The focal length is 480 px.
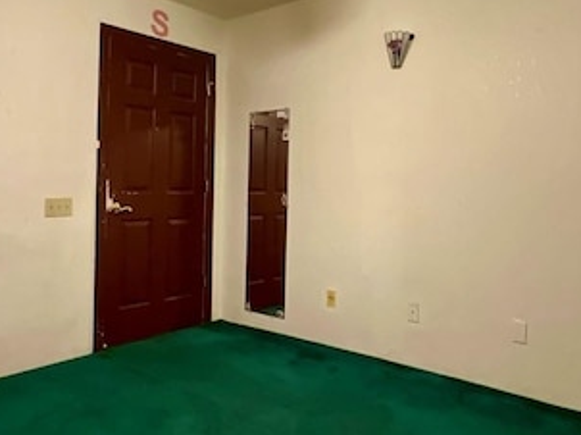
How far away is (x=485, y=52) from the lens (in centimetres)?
262

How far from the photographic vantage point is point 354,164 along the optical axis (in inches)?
128

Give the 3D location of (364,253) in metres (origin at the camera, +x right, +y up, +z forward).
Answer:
(0.51, -0.22, 3.22)

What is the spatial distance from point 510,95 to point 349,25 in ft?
4.04

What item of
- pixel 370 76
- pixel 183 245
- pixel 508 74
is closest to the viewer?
pixel 508 74

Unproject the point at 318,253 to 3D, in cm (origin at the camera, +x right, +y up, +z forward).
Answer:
(21, -24, 348)

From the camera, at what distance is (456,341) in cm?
282

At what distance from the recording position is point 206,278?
13.2 ft

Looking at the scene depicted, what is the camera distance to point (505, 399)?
2.58 metres

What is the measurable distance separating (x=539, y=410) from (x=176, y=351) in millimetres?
2212

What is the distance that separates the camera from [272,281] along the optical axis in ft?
12.8

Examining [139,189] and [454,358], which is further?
[139,189]

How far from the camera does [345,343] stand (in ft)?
11.0

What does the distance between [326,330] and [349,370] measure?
48 cm

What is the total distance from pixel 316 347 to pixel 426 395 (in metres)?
0.96

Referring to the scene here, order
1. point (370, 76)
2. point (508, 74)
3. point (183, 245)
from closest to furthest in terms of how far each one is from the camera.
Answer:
point (508, 74), point (370, 76), point (183, 245)

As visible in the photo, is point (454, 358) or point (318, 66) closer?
point (454, 358)

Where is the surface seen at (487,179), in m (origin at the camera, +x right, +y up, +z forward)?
(1.12, 0.22, 2.65)

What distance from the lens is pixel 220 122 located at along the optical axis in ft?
13.1

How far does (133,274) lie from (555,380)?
271cm

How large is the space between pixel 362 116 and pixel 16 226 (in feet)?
7.33

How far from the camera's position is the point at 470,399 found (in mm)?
2596

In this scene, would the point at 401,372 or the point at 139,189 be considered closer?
the point at 401,372
